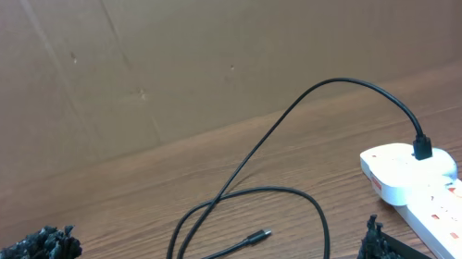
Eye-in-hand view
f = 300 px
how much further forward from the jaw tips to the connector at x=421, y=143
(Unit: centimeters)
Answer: 17.6 cm along the approach axis.
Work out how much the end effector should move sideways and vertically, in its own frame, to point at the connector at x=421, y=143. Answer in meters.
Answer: Shift 0.189 m to the right and 0.052 m down.
